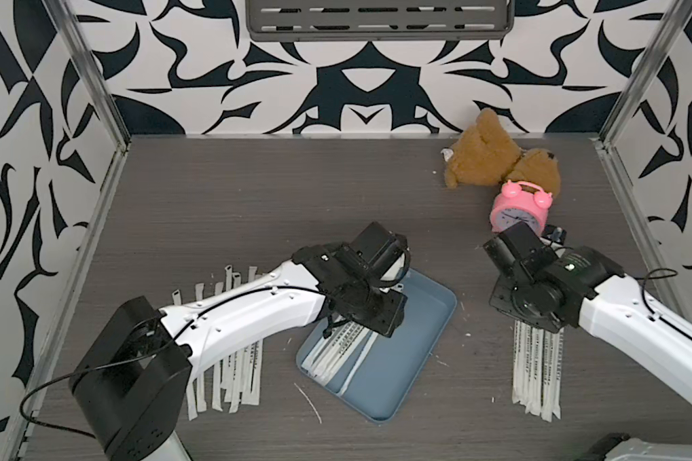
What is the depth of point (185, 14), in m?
1.024
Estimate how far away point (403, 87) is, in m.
1.168
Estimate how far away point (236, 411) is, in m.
0.836
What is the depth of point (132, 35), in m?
1.061
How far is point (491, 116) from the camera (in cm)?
110.5
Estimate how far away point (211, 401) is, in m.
0.845
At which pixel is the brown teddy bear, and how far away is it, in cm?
(486, 155), 107.6 cm
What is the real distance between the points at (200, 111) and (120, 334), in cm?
83.1
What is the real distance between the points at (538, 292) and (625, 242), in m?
0.604
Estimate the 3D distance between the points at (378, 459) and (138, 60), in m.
0.913
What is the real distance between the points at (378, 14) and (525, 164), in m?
0.428
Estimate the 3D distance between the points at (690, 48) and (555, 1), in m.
0.277
